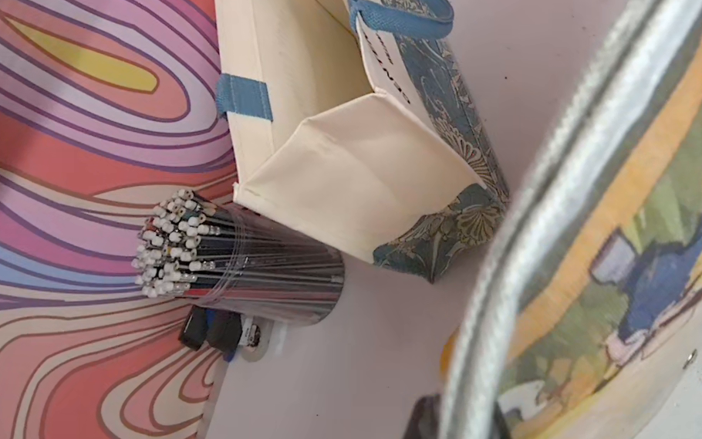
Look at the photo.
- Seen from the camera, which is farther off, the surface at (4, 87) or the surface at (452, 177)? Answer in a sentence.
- Of the surface at (4, 87) and the surface at (452, 177), the one sitting further away is the surface at (4, 87).
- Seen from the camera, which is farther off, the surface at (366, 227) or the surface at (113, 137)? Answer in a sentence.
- Of the surface at (366, 227) and the surface at (113, 137), the one sitting further away is the surface at (113, 137).
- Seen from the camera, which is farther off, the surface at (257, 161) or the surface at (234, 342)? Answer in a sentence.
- Of the surface at (257, 161) and the surface at (234, 342), the one sitting further away is the surface at (234, 342).
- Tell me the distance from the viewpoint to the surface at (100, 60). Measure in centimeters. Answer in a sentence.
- Seen from the camera, the surface at (100, 60) lies at a depth of 56 centimeters.
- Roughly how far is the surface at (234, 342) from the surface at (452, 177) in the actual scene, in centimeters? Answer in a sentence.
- Measured in 3D, the distance from the surface at (234, 342) to the surface at (452, 177) is 33 centimeters.
